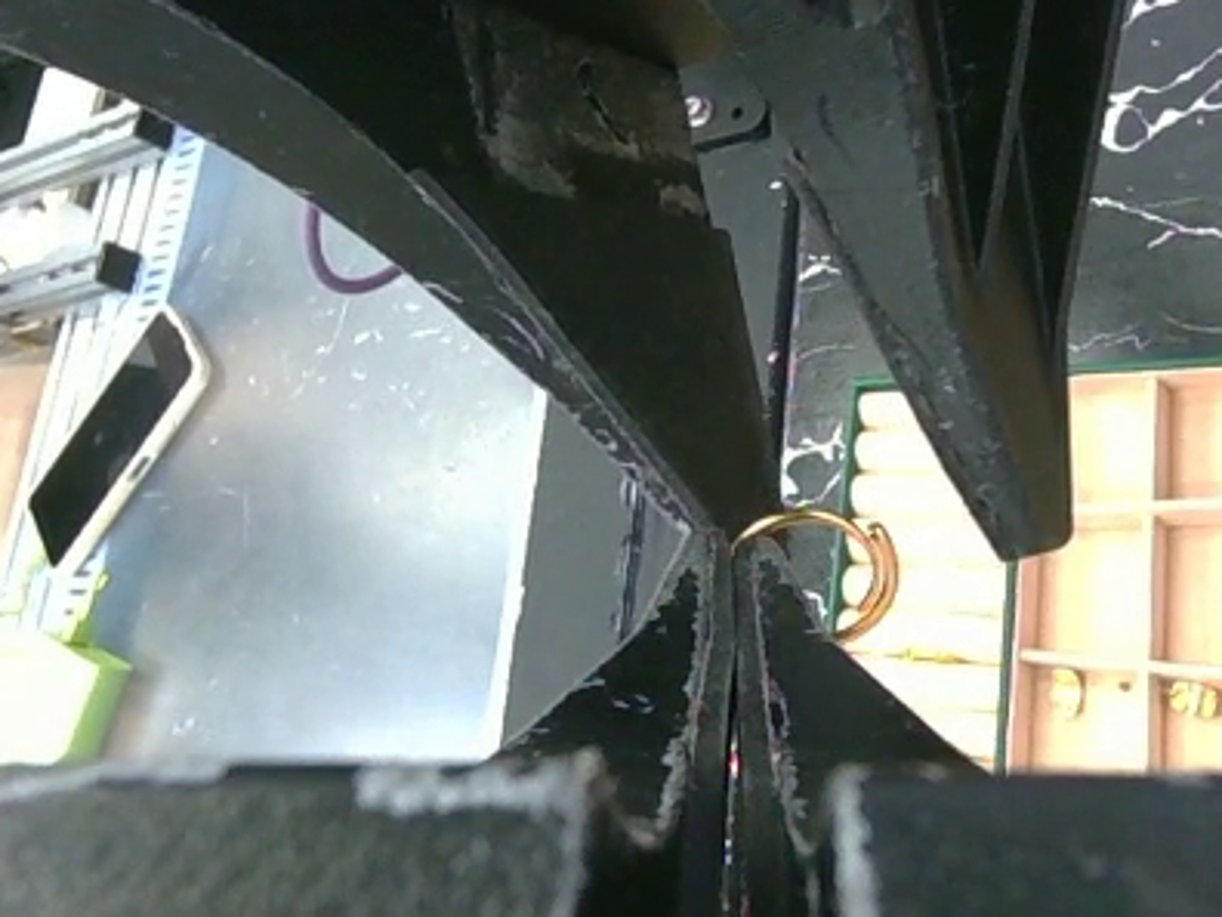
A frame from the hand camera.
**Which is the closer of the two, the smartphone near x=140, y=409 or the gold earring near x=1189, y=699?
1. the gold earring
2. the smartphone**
1. the gold earring

